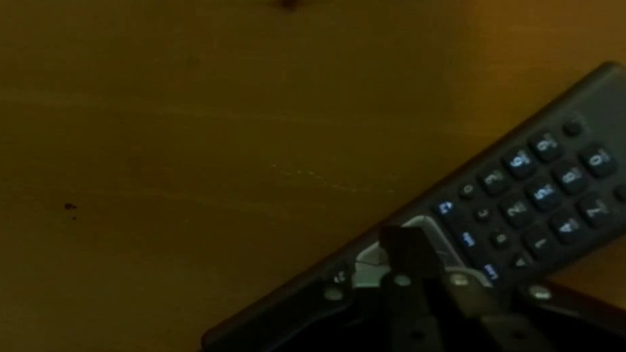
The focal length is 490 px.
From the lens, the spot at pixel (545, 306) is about 11 cm away.
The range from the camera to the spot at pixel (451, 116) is 20 cm.
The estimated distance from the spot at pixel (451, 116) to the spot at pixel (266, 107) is 8 cm.
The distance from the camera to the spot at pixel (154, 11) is 26 cm.
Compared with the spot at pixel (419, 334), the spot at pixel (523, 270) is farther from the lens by 7 cm.
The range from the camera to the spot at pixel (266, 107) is 23 cm.
